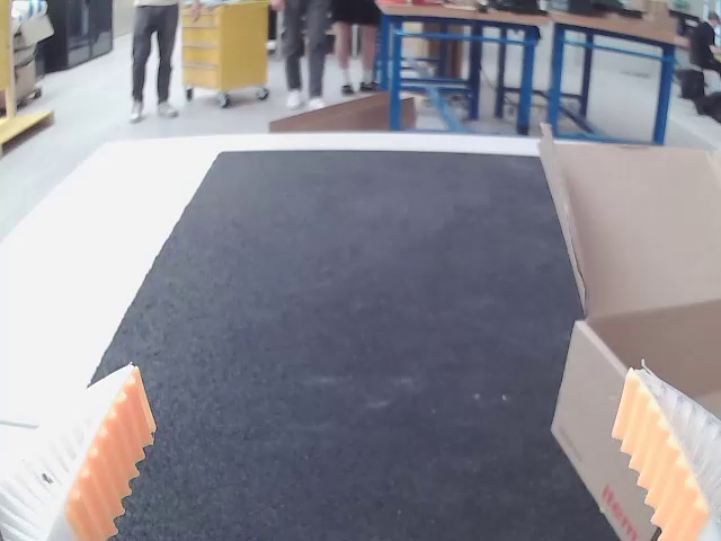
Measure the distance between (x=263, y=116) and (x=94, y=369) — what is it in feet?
13.435

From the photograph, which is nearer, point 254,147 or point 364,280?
point 364,280

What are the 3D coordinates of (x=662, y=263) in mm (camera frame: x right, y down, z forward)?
(179, -12, 371)

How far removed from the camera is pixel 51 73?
6790mm

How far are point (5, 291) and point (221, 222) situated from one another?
27.1 cm

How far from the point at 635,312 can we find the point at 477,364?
5.63 inches

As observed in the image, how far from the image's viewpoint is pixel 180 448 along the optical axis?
14.38 inches

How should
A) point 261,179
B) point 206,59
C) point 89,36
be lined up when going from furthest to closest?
point 89,36
point 206,59
point 261,179

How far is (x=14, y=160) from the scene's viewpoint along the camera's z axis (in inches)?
139.58

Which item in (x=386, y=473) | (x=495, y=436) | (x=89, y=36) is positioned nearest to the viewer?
(x=386, y=473)

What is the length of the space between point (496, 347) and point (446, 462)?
13.8cm

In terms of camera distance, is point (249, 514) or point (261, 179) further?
point (261, 179)

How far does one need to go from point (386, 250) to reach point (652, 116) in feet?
15.501

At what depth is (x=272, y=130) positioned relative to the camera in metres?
2.770

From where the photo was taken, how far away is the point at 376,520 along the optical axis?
0.325 m

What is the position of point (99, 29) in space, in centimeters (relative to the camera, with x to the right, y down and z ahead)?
(-398.0, -347.2, 700.2)

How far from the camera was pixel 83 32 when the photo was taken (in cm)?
663.7

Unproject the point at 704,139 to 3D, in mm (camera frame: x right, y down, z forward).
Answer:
(2726, -1231, 4580)

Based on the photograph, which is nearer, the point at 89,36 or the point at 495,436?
the point at 495,436

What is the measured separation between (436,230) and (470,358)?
0.796 ft

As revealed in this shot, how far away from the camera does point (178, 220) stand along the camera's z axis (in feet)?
2.262

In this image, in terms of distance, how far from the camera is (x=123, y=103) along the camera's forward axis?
4.899 metres

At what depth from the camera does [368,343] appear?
1.585ft
